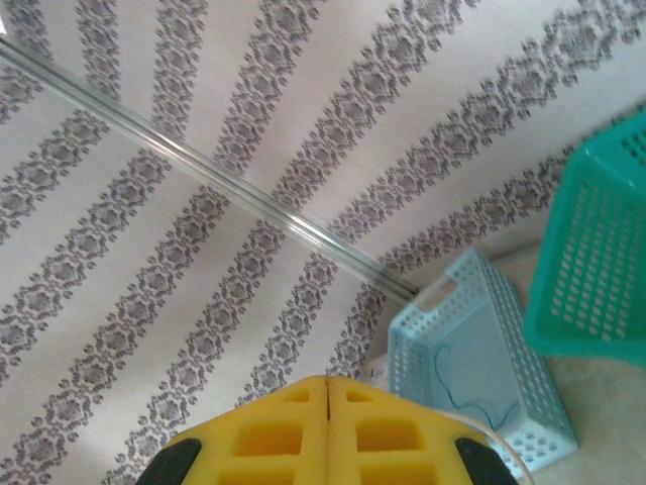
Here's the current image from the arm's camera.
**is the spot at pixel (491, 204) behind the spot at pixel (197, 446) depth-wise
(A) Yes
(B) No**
(A)

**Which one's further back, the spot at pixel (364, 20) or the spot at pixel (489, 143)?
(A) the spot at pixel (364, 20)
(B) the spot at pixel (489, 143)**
(B)

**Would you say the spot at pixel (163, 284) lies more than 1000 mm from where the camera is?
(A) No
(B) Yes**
(A)

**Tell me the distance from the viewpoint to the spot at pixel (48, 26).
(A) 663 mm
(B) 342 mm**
(A)

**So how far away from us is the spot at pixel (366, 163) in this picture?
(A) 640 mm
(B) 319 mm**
(A)

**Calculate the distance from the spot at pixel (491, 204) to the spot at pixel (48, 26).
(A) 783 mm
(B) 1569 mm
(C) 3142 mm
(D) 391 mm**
(A)

